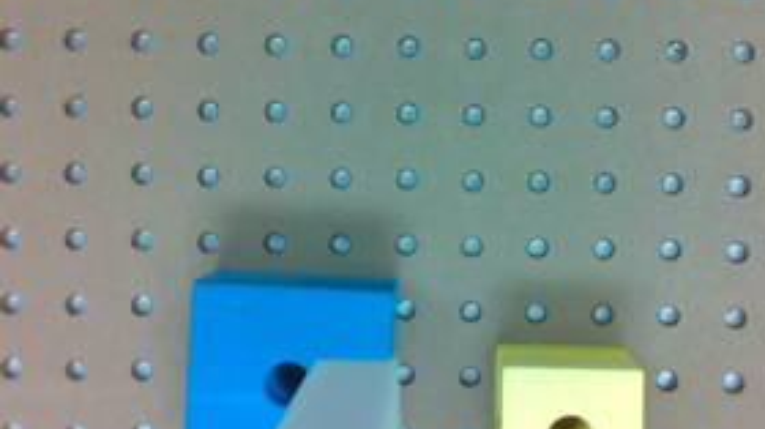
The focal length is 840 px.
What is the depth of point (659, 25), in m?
0.313
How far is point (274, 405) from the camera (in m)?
0.289
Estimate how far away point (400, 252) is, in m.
0.317
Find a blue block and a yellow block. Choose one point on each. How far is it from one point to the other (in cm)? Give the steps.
Blue block: at (255, 321), depth ≈ 28.8 cm
Yellow block: at (569, 403), depth ≈ 28.7 cm
Gap across the image ≈ 11.1 cm
Depth gap = 28.8 - 28.7 = 0.1 cm
Total distance = √(gap across the image² + depth gap²) = √(11.1² + 0.1²) = 11.1 cm
